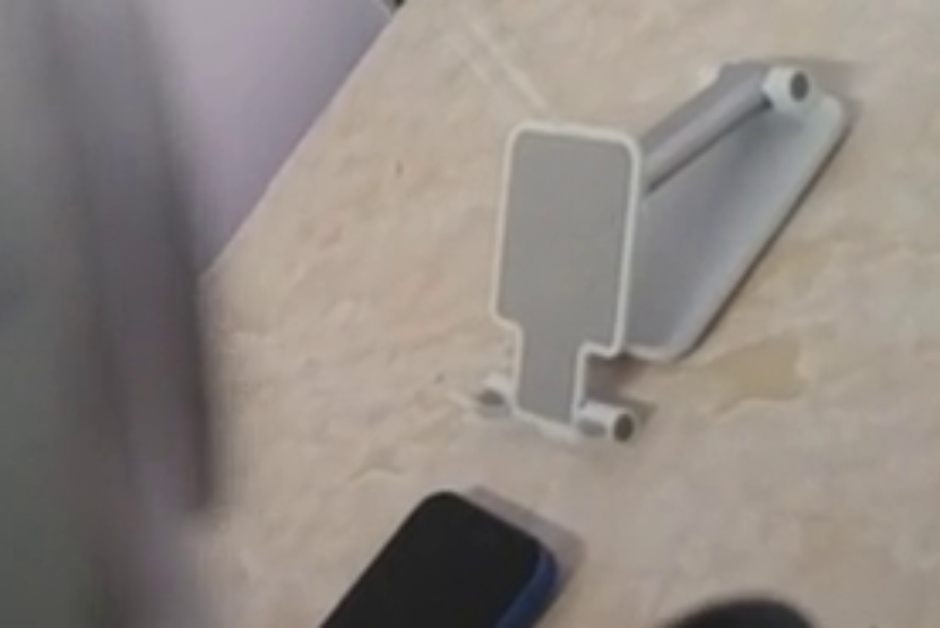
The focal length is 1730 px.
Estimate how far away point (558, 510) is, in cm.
53.1
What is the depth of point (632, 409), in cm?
53.5
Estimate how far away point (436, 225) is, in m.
0.677
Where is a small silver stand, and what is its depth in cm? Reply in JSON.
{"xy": [629, 235], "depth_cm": 51.0}
